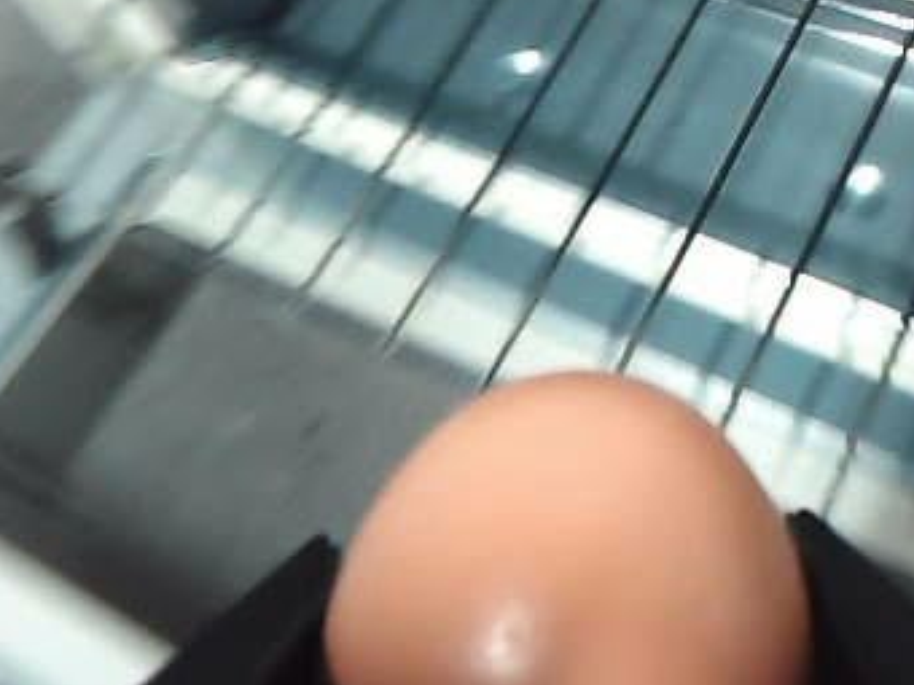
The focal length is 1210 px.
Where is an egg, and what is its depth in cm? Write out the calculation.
Location: (568, 619)
Edges: (326, 647), (807, 647)
Span in pixels = 807 - 326 = 481 px
Actual span ~ 3.8 cm
Depth = focal length * actual span / span in pixels = 1210 * 3.8 / 481 = 9.6 cm
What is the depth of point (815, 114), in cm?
33.0
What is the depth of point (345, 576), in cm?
10.1
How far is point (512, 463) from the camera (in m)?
0.097
